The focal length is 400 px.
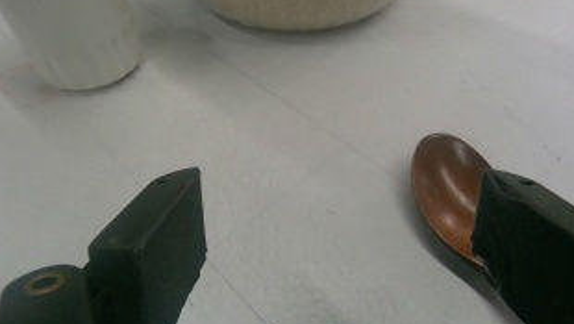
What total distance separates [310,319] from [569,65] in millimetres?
236

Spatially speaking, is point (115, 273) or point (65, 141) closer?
point (115, 273)

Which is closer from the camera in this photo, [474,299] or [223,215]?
[474,299]

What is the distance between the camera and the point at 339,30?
28.5 cm

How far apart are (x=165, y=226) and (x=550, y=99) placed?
0.795 feet

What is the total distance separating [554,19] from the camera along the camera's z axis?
29.0 cm

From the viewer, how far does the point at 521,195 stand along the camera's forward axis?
0.080 metres

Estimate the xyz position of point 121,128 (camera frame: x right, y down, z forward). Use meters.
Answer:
(-0.090, -0.018, 0.223)

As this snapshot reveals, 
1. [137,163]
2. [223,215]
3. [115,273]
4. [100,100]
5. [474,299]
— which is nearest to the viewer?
[115,273]

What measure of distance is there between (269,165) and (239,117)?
4.0 centimetres

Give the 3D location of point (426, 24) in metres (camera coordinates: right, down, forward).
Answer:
(0.101, -0.099, 0.288)

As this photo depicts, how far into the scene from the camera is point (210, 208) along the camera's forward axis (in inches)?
7.34

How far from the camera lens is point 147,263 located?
6.9 centimetres

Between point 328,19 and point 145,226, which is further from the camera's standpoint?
point 328,19

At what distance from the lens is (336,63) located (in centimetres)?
25.9

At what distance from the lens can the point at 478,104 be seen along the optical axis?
23.0cm

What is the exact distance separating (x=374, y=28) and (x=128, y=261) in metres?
0.261

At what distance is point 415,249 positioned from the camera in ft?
0.555

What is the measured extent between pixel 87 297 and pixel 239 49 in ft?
0.761

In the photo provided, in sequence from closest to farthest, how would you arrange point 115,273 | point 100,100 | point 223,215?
point 115,273, point 223,215, point 100,100

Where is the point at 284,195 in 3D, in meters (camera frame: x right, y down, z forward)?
(-0.001, 0.016, 0.191)

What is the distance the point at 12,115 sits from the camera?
0.765 feet

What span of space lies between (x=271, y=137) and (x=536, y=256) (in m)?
0.154
